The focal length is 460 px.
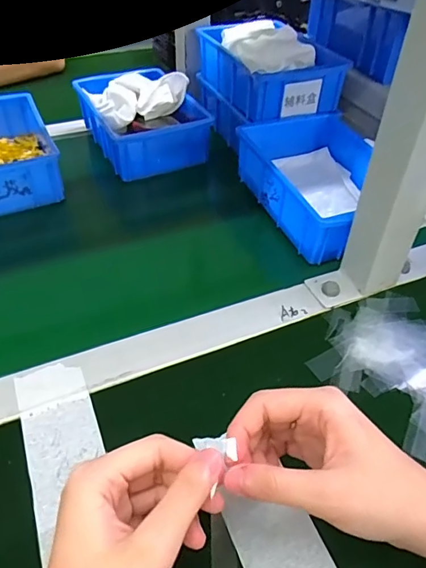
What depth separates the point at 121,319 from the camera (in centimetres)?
92.5

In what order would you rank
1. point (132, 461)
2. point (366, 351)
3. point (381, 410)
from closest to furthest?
point (132, 461)
point (381, 410)
point (366, 351)

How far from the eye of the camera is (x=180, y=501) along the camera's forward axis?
213 mm

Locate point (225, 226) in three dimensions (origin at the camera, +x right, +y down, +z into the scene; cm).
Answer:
(2.3, -10.7, 85.0)

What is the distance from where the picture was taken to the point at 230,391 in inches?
14.15

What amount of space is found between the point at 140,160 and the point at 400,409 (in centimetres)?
41.2

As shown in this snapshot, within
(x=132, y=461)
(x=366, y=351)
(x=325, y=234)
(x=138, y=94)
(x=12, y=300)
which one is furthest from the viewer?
(x=12, y=300)

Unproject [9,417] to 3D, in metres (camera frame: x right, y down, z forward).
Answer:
(-0.153, 0.101, 0.343)

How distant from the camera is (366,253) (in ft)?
1.368

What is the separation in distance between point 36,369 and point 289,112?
432 millimetres

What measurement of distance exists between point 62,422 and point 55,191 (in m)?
0.306

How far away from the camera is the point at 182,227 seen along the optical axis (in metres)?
0.857

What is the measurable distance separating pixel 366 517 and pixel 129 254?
0.745 meters

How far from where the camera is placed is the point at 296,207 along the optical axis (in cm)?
46.1

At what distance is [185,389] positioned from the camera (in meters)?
0.361

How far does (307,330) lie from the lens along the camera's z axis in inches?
15.95

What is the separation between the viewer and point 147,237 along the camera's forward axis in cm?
88.7

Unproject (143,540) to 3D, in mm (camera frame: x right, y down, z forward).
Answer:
(-31, 113, 201)

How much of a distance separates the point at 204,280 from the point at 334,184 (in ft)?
1.345

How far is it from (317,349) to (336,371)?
26 mm

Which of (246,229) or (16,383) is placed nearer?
(16,383)

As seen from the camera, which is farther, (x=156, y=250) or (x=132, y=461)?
(x=156, y=250)

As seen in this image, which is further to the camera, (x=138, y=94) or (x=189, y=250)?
(x=189, y=250)
